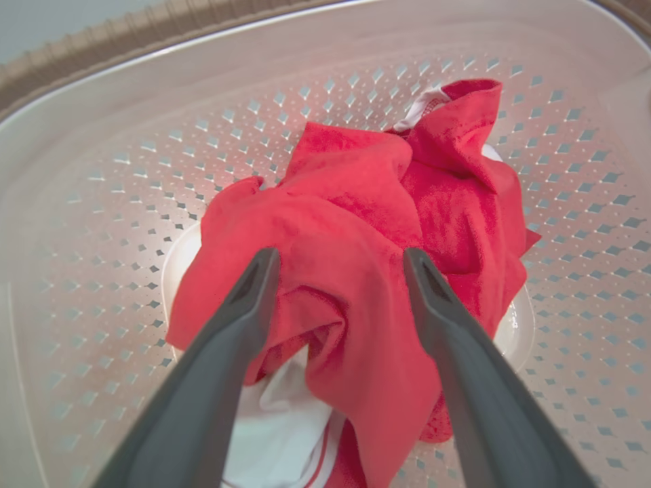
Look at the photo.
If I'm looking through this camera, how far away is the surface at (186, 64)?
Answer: 11.7 centimeters
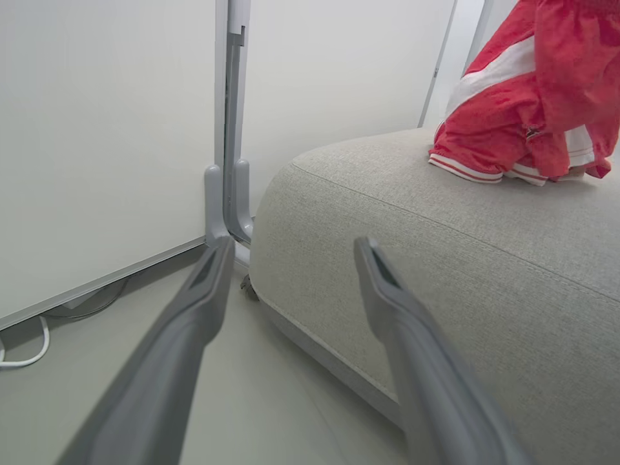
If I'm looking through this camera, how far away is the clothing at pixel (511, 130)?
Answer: 33.4 centimeters
